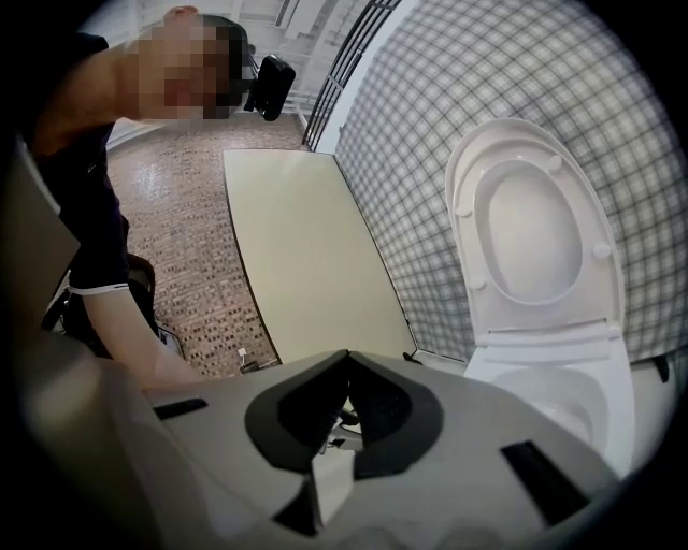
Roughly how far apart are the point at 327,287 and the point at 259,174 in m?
0.824

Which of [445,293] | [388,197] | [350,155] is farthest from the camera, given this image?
[350,155]

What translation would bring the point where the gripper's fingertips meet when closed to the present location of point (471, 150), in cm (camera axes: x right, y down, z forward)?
(33.4, -37.9, 19.2)

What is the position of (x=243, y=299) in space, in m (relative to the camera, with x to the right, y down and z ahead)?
(-1.450, 0.333, 2.061)

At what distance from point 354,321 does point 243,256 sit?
2.321 ft

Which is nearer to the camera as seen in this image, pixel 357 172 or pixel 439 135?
pixel 439 135

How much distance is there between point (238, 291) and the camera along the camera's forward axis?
2047mm

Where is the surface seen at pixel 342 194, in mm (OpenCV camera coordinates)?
(-29, -598, 1130)

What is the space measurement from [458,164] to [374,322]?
91.9 centimetres

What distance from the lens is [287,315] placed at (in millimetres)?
776

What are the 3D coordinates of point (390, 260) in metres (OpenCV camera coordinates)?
(0.304, -0.104, 1.089)

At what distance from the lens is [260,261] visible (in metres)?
0.766

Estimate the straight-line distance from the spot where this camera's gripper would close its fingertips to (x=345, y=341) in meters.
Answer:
0.853

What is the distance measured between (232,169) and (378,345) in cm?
144.1

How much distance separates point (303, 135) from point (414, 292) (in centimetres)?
404.8

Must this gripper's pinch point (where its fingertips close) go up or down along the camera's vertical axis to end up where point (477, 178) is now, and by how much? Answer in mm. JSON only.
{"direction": "up", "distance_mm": 283}

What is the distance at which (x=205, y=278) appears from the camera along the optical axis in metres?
1.875

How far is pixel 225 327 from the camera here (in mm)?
1874

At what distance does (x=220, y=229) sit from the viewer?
6.863 ft

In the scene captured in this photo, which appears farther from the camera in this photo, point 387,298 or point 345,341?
point 387,298

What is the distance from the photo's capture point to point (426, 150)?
55.9 centimetres

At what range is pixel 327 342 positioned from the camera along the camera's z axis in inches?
33.26

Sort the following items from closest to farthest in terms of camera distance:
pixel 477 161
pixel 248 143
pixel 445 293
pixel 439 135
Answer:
1. pixel 477 161
2. pixel 439 135
3. pixel 445 293
4. pixel 248 143

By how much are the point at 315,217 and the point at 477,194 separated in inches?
33.95

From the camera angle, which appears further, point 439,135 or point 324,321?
point 324,321

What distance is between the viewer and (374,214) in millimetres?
1060

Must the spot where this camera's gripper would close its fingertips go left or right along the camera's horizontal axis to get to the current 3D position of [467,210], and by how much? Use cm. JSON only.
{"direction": "right", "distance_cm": 30.4}
